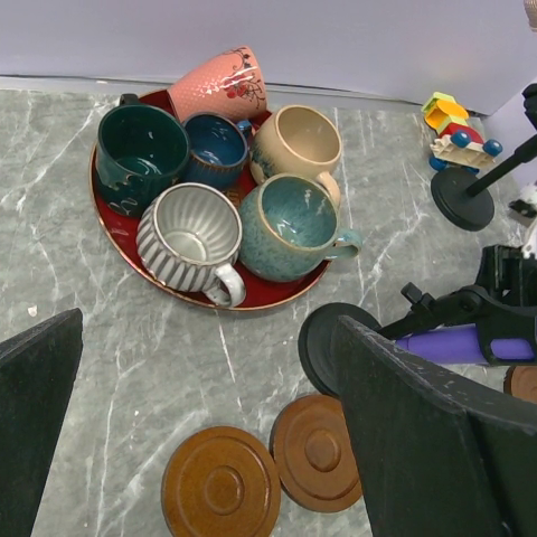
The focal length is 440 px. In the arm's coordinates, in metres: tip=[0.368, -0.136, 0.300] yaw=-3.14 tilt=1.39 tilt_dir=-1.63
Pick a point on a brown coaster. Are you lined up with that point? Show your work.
Brown coaster: pixel (220, 481)
Spot straight below the gripper: (112, 435)
Offset right in the picture ≈ 0.100 m
Offset up in the picture ≈ -0.034 m
Picture right, in the arm's axes = (cos(yaw), sin(yaw)) = (cos(-3.14), sin(-3.14)) = (-1.000, -0.002)
Picture up, in the arm's axes = (-sin(yaw), cos(yaw)) = (0.002, -1.000)
Move = offset right × picture right + offset up × picture up = 0.100 × (-1.000, -0.002) + (-0.034) × (0.002, -1.000) = (-0.100, 0.034) m
New position = tip + move = (0.368, -0.136) + (-0.100, 0.034) = (0.268, -0.102) m
Length of the move = √((-0.100)² + 0.034²) = 0.106 m
Lined up (within 0.02 m)? 0.106 ≥ 0.02, so no
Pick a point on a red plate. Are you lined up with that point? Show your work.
Red plate: pixel (265, 295)
Spot straight below the gripper: (112, 435)
Offset right in the picture ≈ 0.143 m
Offset up in the picture ≈ 0.151 m
Picture right, in the arm's axes = (cos(yaw), sin(yaw)) = (cos(-3.14), sin(-3.14)) = (-1.000, -0.002)
Picture up, in the arm's axes = (-sin(yaw), cos(yaw)) = (0.002, -1.000)
Move = offset right × picture right + offset up × picture up = 0.143 × (-1.000, -0.002) + 0.151 × (0.002, -1.000) = (-0.143, -0.151) m
New position = tip + move = (0.368, -0.136) + (-0.143, -0.151) = (0.225, -0.287) m
Length of the move = √((-0.143)² + (-0.151)²) = 0.208 m
Lined up (within 0.02 m)? 0.208 ≥ 0.02, so no
